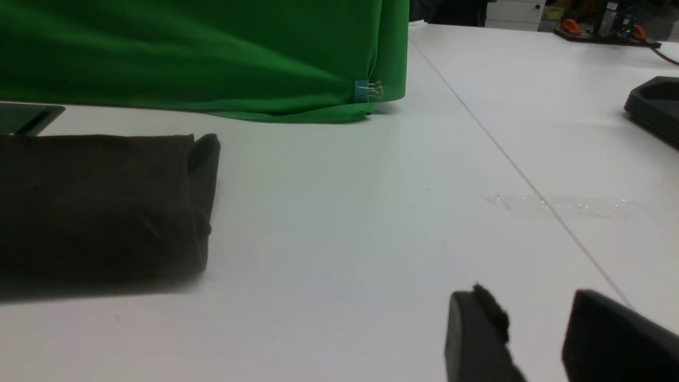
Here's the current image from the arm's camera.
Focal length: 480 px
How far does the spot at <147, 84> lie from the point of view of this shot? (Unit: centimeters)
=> Approx. 61.6 cm
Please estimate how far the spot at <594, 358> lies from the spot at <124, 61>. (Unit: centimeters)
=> Approx. 62.1 cm
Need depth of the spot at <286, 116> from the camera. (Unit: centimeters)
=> Approx. 62.7 cm
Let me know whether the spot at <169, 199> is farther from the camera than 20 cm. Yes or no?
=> Yes
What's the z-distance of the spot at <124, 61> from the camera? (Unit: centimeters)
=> Approx. 59.8 cm
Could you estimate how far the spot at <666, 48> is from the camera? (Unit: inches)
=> Approx. 47.1 in
